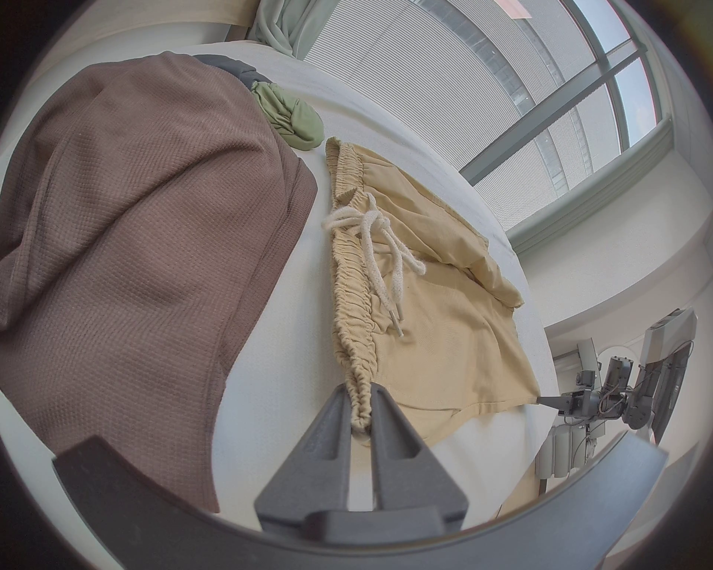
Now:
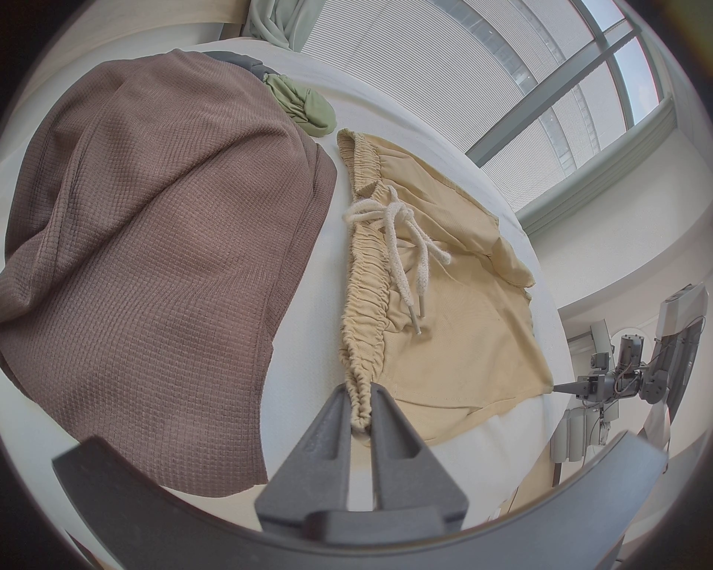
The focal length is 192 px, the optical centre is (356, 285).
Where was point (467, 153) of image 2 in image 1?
[461, 170]
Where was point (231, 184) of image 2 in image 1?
[194, 205]
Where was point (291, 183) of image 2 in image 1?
[262, 203]
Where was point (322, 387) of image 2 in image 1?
[278, 425]
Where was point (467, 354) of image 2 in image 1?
[443, 387]
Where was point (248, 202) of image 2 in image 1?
[211, 225]
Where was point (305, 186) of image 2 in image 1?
[277, 206]
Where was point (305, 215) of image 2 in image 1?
[275, 237]
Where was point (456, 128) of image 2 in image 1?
[452, 146]
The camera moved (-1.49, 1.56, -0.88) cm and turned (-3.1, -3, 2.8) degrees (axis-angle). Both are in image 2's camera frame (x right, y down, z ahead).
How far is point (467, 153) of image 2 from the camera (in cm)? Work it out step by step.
In image 1: (461, 170)
Lens distortion: too large to triangulate
Depth ~ 111.0 cm
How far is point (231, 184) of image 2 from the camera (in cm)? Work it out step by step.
In image 1: (194, 205)
Lens distortion: too large to triangulate
Depth ~ 9.7 cm
